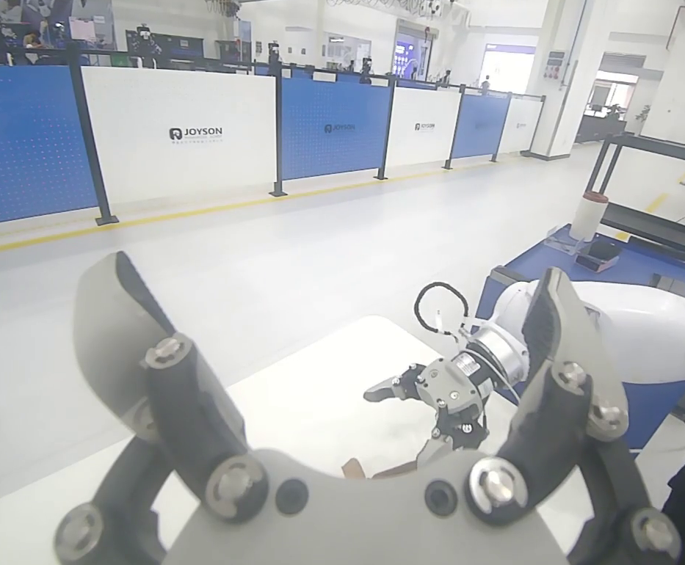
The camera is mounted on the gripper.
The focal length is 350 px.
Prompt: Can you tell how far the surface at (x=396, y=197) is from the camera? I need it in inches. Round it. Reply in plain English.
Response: Measured from the camera, the surface at (x=396, y=197) is 146 inches away.

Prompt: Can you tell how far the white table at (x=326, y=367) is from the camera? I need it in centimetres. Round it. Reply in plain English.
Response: The camera is separated from the white table at (x=326, y=367) by 73 centimetres.

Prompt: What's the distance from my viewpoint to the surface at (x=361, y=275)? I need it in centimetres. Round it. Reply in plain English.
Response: Seen from the camera, the surface at (x=361, y=275) lies at a depth of 235 centimetres.

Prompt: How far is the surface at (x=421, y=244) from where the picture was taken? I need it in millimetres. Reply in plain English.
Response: The range from the camera to the surface at (x=421, y=244) is 2805 millimetres.

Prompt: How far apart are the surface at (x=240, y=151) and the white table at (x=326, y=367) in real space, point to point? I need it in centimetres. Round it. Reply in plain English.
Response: The straight-line distance between the surface at (x=240, y=151) and the white table at (x=326, y=367) is 288 centimetres.

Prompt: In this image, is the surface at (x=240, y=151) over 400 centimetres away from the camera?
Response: Nope

